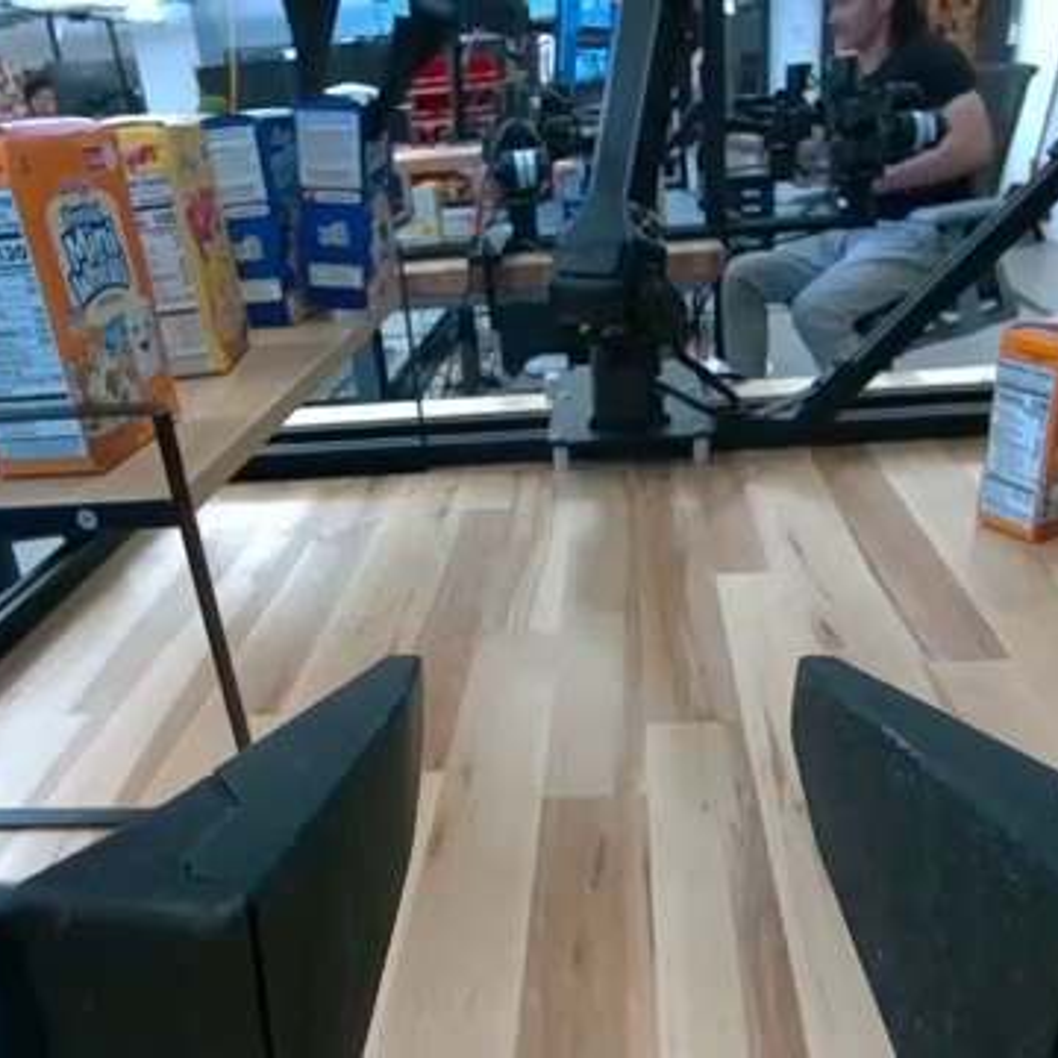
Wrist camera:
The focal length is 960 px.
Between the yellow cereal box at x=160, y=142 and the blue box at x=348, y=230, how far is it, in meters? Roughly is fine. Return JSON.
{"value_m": 0.15}

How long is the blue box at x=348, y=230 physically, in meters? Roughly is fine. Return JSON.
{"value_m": 0.12}

